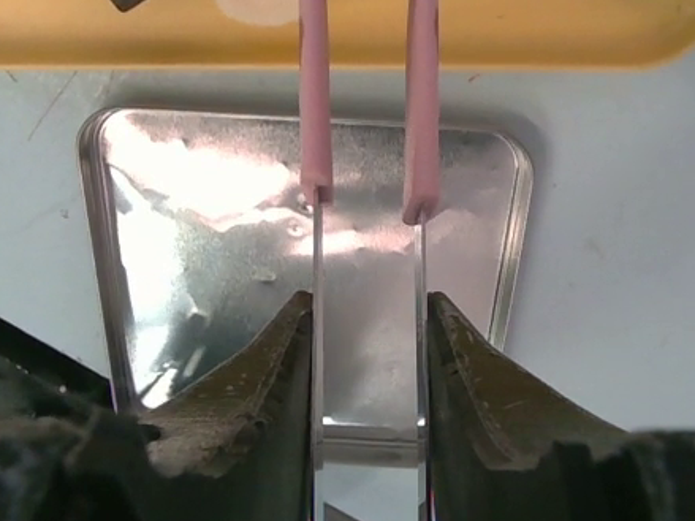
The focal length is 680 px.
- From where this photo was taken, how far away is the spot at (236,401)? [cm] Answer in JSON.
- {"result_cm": 9}
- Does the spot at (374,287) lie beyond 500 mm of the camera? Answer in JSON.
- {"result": false}
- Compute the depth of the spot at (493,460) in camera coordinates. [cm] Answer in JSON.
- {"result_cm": 6}
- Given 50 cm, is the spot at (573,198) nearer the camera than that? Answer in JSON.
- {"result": true}
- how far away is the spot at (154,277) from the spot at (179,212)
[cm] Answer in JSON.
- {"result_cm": 4}
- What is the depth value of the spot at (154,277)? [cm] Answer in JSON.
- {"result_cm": 32}
